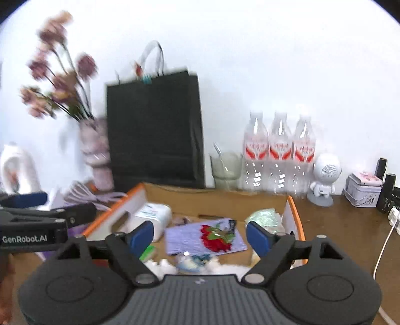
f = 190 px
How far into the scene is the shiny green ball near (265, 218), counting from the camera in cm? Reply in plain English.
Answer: The distance from the camera to the shiny green ball near (265, 218) is 30.6 cm.
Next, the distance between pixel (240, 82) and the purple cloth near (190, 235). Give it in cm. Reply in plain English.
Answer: The real-world distance between pixel (240, 82) and the purple cloth near (190, 235) is approximately 38.5 cm.
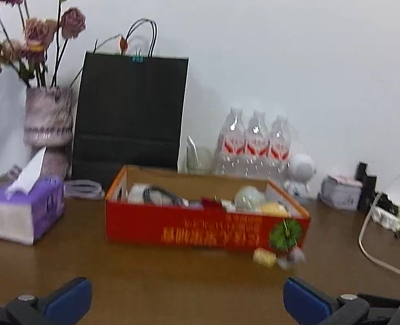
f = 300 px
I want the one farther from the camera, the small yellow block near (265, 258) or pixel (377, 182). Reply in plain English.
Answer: Of the small yellow block near (265, 258) and pixel (377, 182), the one with the larger depth is pixel (377, 182).
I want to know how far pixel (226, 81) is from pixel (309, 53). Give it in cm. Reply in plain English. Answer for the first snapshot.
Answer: Straight-line distance, pixel (226, 81) to pixel (309, 53): 24.6 cm.
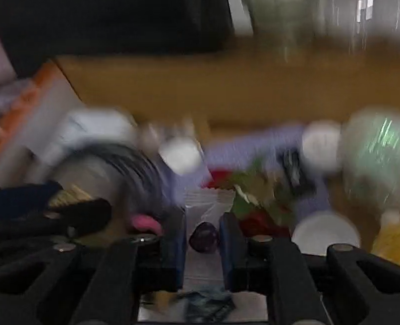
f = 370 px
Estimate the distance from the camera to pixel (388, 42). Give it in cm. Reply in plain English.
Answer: The camera sees pixel (388, 42) at a depth of 33.0 cm.
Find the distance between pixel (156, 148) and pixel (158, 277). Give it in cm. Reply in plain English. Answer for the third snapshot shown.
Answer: The actual distance between pixel (156, 148) and pixel (158, 277) is close to 20.3 cm.
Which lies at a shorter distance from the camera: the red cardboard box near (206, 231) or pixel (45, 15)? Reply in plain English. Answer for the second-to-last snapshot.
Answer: Of the red cardboard box near (206, 231) and pixel (45, 15), the camera is closer to the red cardboard box near (206, 231).
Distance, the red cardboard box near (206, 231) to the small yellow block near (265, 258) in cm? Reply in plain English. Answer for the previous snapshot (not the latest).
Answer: The vector from the red cardboard box near (206, 231) to the small yellow block near (265, 258) has a length of 9.9 cm.
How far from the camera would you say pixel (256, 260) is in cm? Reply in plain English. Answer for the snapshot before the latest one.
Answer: Judging by eye, pixel (256, 260) is 44.0 cm from the camera.
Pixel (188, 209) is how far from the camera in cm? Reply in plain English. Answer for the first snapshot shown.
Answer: Relative to the camera, pixel (188, 209) sits at a depth of 41.0 cm.
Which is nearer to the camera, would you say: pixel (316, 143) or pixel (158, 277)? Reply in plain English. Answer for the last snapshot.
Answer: Of pixel (316, 143) and pixel (158, 277), nearest the camera position is pixel (158, 277).
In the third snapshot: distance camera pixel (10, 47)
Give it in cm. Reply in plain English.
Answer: Pixel (10, 47) is at a depth of 38.4 cm.
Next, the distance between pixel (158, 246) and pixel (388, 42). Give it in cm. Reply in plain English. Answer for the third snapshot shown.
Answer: The distance of pixel (158, 246) from pixel (388, 42) is about 33.9 cm.
